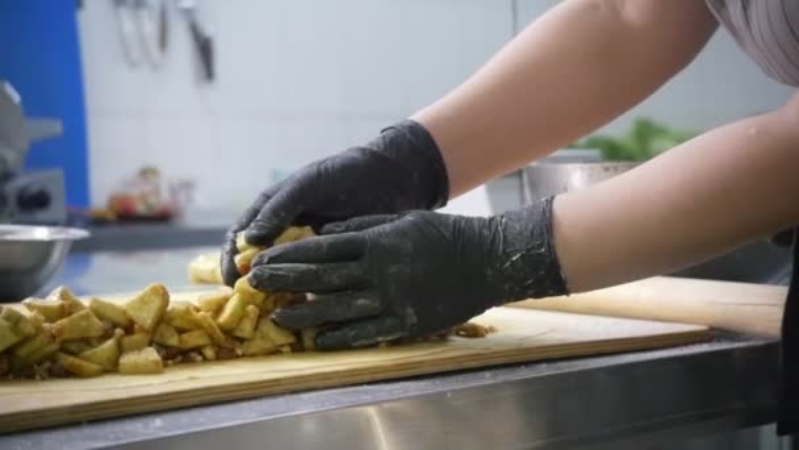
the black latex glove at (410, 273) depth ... 112.0 centimetres
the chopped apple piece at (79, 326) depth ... 107.3 centimetres
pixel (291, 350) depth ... 113.4 centimetres
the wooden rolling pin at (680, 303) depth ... 126.8 centimetres
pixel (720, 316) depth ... 124.1 centimetres
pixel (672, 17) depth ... 128.4 centimetres
